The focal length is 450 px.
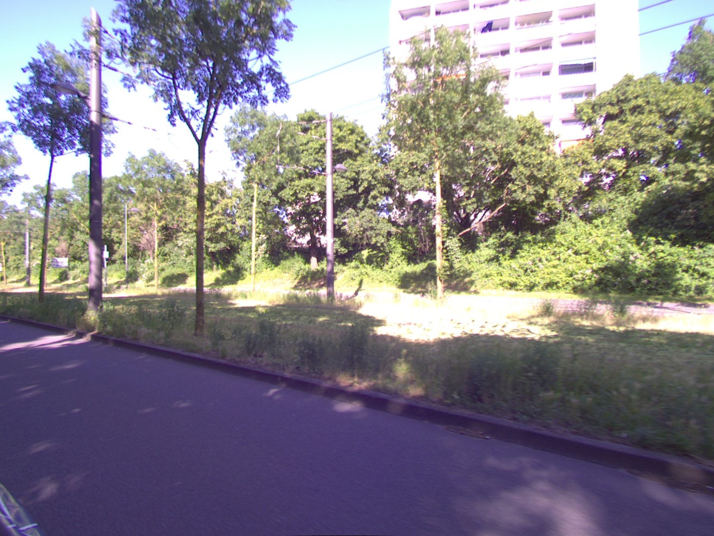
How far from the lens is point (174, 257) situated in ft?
158

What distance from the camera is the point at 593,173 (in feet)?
108

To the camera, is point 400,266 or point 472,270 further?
point 400,266

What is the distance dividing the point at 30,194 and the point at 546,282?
1714 inches

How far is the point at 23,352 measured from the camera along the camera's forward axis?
8432 millimetres

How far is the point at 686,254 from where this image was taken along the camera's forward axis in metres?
20.4

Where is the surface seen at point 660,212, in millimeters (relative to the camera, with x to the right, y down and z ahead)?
(16715, -2958, 25015)

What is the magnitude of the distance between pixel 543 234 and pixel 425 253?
7903mm

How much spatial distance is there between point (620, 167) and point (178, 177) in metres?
27.2

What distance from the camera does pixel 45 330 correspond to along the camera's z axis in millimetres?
11574

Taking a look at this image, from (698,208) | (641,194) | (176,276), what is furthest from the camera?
(176,276)

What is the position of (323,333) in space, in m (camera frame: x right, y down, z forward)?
(-0.71, 1.33, 9.36)

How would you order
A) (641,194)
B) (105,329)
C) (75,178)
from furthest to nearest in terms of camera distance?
(75,178)
(641,194)
(105,329)

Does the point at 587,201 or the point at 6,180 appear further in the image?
the point at 587,201

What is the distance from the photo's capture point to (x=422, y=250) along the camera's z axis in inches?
1245

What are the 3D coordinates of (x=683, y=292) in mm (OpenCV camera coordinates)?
(13894, 1023, 19326)

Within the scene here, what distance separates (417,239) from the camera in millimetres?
31807

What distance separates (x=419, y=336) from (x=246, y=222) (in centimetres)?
3608

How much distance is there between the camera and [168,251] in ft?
159

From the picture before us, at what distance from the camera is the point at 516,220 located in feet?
99.8

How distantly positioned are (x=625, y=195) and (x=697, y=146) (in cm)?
750

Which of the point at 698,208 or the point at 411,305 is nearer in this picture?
the point at 411,305

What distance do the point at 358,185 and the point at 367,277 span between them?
7068mm
